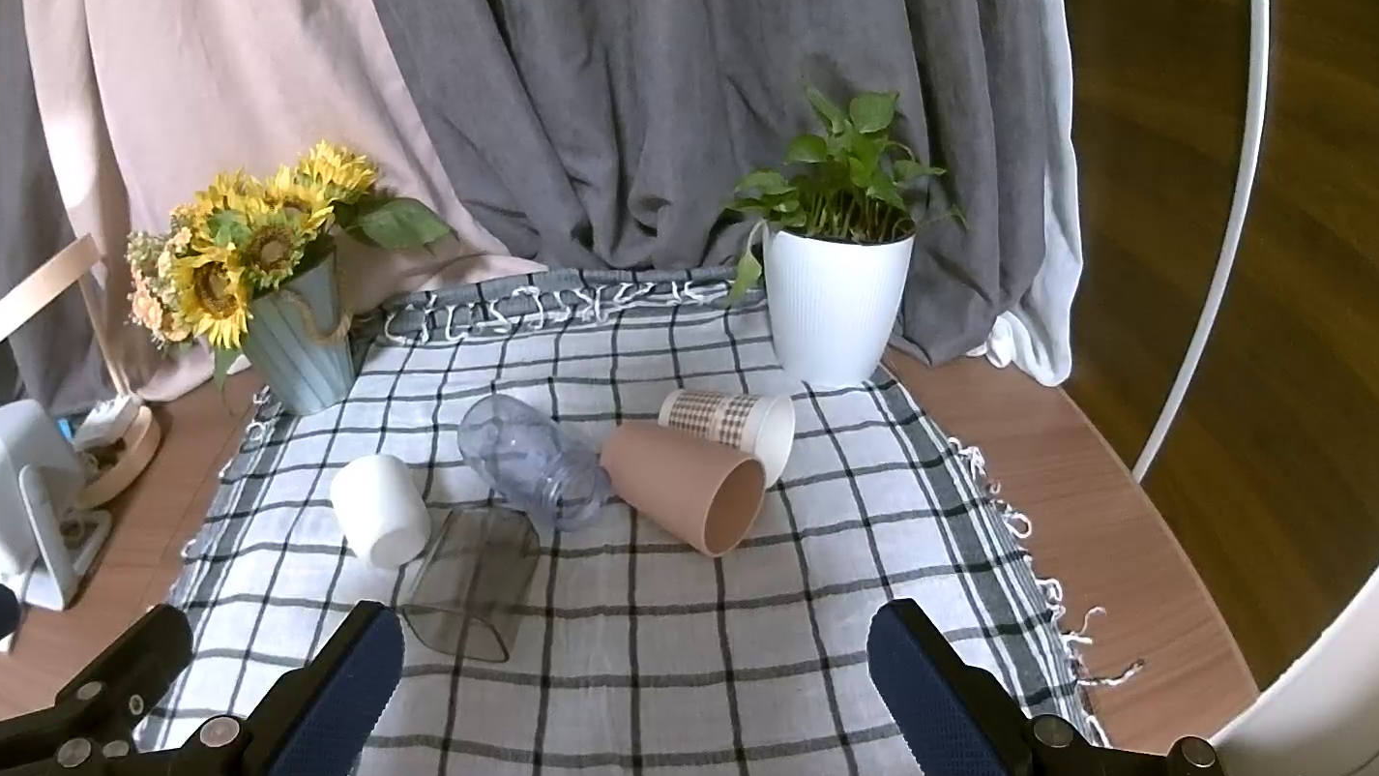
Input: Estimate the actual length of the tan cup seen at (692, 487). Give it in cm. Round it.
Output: 12 cm
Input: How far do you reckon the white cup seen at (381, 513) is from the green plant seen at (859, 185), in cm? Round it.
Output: 44 cm
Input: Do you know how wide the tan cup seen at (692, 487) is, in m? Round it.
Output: 0.07 m
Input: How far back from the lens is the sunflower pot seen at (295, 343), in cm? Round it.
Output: 53 cm
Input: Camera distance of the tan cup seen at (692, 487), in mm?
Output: 385 mm
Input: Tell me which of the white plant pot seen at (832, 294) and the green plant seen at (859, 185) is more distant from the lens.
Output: The white plant pot
